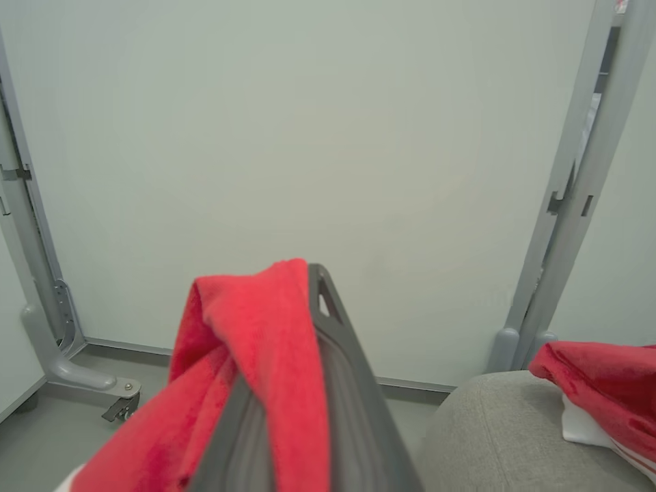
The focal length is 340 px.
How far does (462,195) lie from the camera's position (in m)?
0.587

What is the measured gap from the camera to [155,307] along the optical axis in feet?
2.369

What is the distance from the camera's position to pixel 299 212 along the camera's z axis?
61.7cm

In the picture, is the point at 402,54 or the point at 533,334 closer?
the point at 402,54

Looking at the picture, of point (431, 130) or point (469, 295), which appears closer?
point (431, 130)

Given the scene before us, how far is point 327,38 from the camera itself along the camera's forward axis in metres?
0.505

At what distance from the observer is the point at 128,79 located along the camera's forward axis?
540 millimetres

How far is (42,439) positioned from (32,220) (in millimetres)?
453

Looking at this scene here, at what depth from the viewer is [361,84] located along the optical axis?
0.530 metres

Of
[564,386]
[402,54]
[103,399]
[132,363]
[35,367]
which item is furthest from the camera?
[132,363]

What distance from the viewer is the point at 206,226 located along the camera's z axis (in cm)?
64.0

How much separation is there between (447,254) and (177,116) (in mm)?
540

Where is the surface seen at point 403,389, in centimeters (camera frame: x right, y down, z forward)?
(17.8, 34.2, 81.8)

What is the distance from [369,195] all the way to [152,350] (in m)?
0.630

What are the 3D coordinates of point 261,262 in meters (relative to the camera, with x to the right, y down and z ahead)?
(-0.133, 0.034, 0.658)

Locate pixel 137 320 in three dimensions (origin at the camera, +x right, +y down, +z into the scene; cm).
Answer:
(-44.6, 17.5, 74.0)

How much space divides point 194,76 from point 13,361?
25.05 inches

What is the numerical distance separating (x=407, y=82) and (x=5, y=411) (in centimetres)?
93.2

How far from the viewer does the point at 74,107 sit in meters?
0.564

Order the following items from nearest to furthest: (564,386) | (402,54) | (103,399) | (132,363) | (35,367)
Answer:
(564,386)
(402,54)
(35,367)
(103,399)
(132,363)

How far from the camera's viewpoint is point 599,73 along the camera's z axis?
1.675 feet

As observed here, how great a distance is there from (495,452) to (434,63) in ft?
1.654

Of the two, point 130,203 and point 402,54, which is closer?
point 402,54
